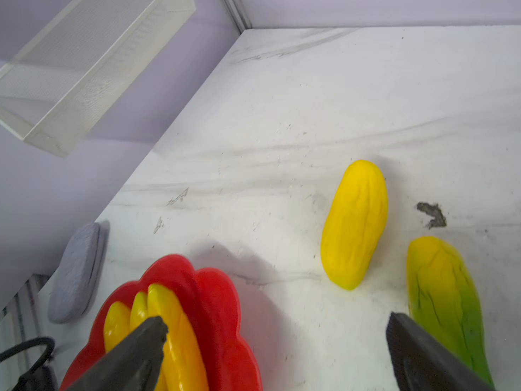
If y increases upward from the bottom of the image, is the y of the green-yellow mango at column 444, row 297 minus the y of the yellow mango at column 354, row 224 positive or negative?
negative
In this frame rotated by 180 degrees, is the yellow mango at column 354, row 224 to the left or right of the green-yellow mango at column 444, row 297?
right
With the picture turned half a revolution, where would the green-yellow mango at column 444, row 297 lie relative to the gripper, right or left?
left
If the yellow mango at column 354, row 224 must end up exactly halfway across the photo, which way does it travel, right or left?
left
